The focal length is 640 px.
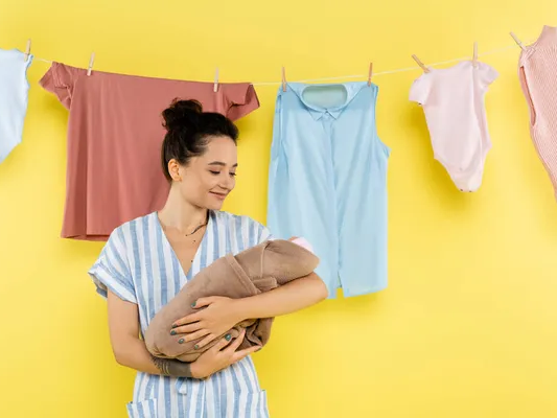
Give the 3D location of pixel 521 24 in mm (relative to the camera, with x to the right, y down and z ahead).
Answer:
(924, -700, 2423)

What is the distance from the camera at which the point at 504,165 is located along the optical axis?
2.39 meters

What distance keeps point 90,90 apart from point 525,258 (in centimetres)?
165

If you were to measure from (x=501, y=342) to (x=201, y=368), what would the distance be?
141cm

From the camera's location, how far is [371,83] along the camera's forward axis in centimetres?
227

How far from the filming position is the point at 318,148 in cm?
225

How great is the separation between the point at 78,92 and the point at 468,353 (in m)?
1.65

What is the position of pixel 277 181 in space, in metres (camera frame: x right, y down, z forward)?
(0.00, -0.10, 2.26)

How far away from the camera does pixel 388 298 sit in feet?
7.75

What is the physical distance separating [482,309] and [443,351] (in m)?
0.21

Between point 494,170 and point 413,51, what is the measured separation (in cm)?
55

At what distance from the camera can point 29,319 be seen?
2184mm

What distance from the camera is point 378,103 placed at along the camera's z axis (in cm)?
243

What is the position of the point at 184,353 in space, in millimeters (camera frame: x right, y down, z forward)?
(-193, 297, 1321)

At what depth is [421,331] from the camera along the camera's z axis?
7.72 feet

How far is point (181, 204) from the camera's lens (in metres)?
1.53

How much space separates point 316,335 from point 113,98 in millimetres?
1094

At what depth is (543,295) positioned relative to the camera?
2.34 meters
